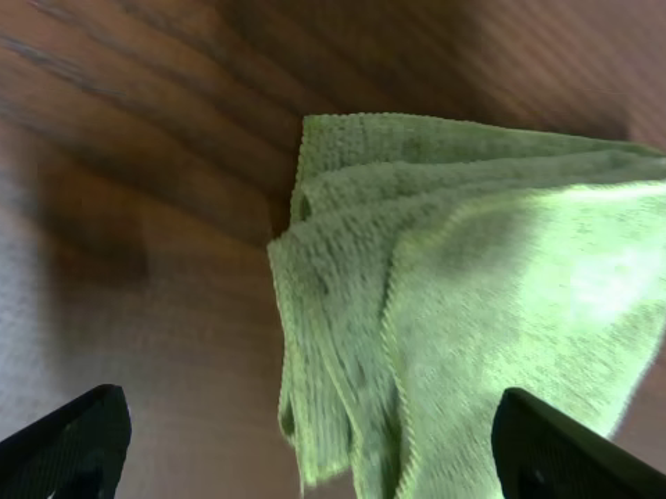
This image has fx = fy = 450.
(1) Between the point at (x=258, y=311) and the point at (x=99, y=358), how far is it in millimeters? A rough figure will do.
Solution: 46 mm
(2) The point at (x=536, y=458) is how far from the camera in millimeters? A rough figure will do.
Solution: 81 mm
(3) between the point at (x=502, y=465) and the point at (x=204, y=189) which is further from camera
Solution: the point at (x=204, y=189)
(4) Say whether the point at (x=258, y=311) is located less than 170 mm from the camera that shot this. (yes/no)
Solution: yes
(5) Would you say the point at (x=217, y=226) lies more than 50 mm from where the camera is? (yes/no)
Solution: yes
